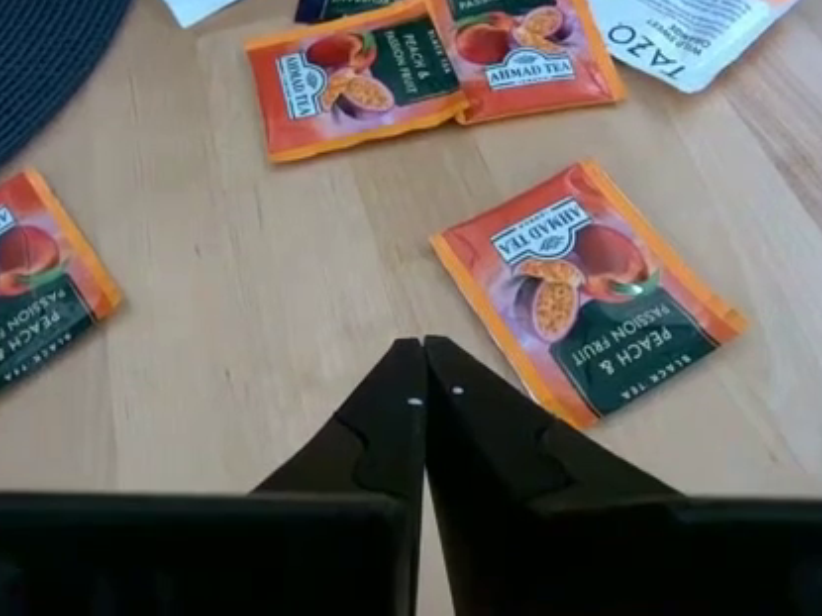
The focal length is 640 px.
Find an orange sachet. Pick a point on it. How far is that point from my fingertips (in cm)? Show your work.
Where the fingertips would meet: pixel (411, 377), depth ≈ 11.0 cm
Orange sachet: pixel (533, 64), depth ≈ 24.4 cm
Forward = object depth - fingertip depth = 24.4 - 11.0 = 13.4 cm
Right of the fingertips ≈ 5.9 cm
Down from the fingertips ≈ -9.6 cm
Total distance = sqrt(forward^2 + right^2 + down^2) = sqrt(13.4^2 + 5.9^2 + (-9.6)^2) = 17.5 cm
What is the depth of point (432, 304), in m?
0.21
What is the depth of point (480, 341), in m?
0.20
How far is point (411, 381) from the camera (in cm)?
8.9
